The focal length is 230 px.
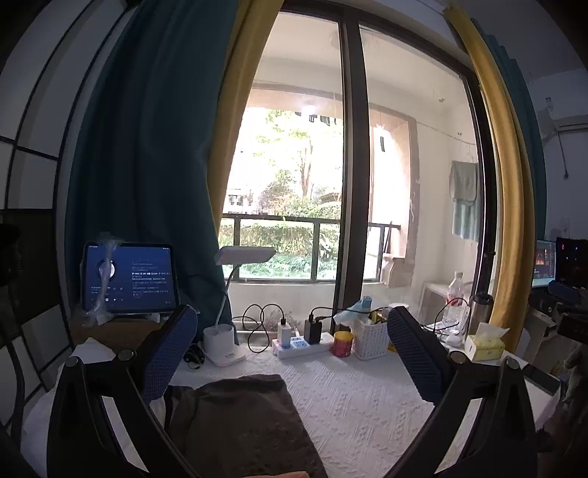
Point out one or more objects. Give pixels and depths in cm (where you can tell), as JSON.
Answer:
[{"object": "tablet", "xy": [128, 278], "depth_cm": 41.2}, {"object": "dark brown garment", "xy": [239, 423], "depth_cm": 29.6}, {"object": "white desk lamp", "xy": [224, 346], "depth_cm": 53.6}, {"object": "white textured tablecloth", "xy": [360, 401], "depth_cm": 38.4}, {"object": "tissue box", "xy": [485, 344]}, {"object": "red tin", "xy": [342, 344], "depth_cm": 57.4}]

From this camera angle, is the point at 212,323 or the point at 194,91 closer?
the point at 194,91

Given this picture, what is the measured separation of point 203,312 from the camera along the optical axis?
0.54 metres

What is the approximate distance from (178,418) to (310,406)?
0.26 m

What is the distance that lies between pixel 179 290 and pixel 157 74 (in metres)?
0.58

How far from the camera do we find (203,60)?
391 millimetres

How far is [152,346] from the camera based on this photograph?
0.239ft

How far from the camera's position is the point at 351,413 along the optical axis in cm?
34.9

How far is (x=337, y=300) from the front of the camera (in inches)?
29.15

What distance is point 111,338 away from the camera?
0.34 metres

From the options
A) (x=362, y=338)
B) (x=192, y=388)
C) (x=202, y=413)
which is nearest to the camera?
(x=202, y=413)

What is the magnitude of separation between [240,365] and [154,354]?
52.2 cm

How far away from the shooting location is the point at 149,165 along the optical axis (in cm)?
44.6

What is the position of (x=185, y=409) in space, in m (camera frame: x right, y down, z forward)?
(-0.190, 0.294, 0.288)

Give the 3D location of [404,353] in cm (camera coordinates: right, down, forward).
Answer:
(5.3, 5.1, 8.7)

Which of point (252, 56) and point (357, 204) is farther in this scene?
point (357, 204)

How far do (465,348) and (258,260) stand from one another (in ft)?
2.25

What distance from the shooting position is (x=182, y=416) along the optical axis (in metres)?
0.27
